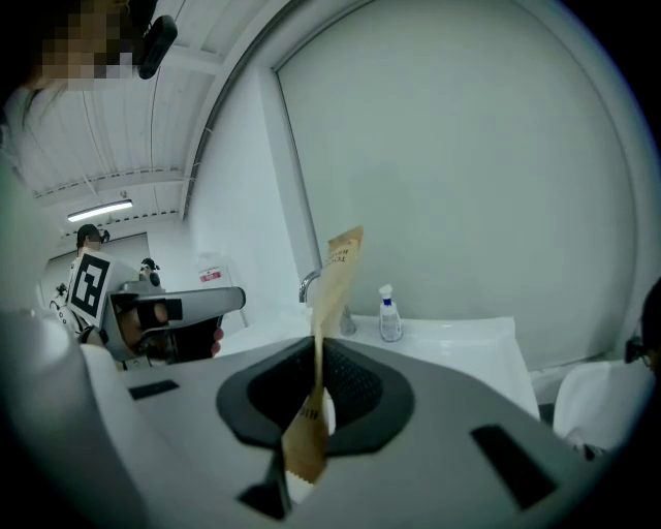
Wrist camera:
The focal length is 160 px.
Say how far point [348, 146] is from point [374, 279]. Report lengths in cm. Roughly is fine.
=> Around 58 cm.
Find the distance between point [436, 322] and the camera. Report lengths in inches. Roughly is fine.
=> 15 in.
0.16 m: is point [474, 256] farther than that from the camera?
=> yes
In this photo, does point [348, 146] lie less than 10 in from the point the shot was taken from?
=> no
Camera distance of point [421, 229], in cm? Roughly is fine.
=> Point [421, 229] sits about 49 cm away.
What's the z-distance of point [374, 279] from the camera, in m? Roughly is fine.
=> Somewhere near 0.65 m.
